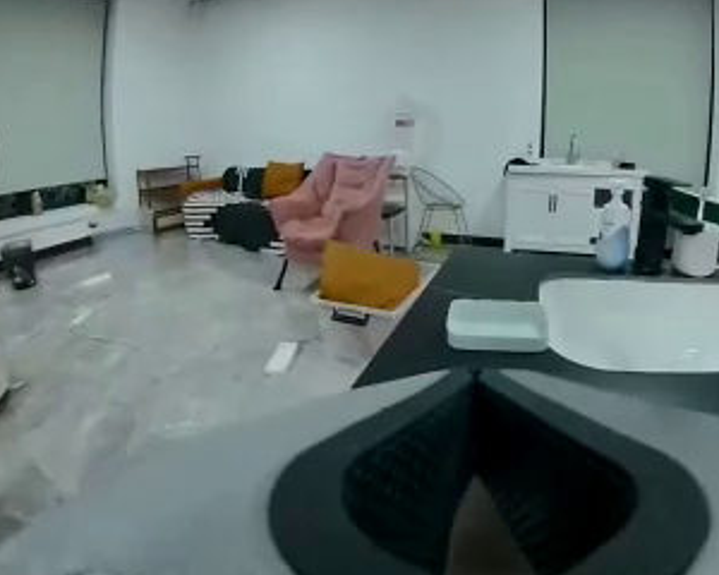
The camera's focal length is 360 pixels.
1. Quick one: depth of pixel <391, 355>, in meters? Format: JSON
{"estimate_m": 0.43}
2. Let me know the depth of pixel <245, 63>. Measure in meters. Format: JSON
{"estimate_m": 3.57}
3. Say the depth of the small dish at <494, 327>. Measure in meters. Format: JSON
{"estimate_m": 0.42}
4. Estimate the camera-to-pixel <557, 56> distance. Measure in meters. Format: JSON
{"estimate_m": 2.28}
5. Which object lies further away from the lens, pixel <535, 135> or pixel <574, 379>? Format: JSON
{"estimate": "pixel <535, 135>"}
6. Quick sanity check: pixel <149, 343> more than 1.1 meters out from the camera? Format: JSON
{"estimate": true}
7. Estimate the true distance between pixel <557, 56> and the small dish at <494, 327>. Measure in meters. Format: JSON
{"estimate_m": 3.06}
